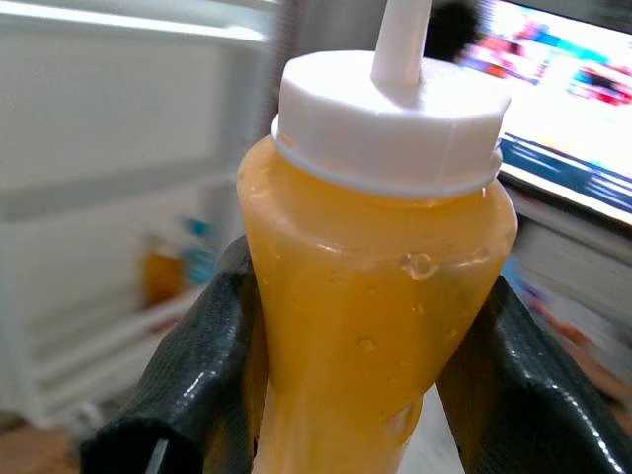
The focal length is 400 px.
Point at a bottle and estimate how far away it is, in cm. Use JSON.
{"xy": [378, 211], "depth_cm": 5.7}
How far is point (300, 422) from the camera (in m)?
0.079
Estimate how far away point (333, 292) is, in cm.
5.7
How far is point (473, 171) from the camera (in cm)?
6.0
